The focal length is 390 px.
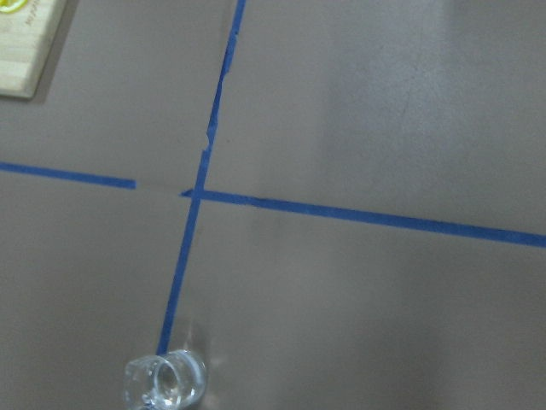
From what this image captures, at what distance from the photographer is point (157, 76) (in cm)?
43.5

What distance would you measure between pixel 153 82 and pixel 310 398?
0.355m

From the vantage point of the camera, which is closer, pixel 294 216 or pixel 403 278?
pixel 403 278

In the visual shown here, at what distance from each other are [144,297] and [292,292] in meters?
0.146

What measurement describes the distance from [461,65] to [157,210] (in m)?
0.321

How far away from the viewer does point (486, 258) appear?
12.72 inches

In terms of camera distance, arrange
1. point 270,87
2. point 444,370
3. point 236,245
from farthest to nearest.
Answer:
point 270,87 > point 236,245 > point 444,370

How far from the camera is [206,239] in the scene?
0.382 m

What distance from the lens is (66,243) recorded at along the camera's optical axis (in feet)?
1.367

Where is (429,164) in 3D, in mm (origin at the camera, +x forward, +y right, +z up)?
(349, 137, 35)

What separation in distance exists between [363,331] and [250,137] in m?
0.210

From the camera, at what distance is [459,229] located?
33.2 centimetres

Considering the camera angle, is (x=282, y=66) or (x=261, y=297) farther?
(x=282, y=66)

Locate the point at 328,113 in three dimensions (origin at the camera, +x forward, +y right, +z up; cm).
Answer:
(38.0, 5.2, 8.7)

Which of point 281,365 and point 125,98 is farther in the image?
point 125,98

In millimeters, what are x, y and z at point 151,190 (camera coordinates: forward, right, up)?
(407, -126, 13)

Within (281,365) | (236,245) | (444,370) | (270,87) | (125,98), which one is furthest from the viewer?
(125,98)

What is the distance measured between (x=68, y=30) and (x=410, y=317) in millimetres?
499

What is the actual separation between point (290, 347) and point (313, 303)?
0.139ft

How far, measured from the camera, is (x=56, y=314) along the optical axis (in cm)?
40.2

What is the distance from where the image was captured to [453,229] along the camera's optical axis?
13.12 inches

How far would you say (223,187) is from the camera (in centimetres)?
38.9

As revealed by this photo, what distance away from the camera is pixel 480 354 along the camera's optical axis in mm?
310
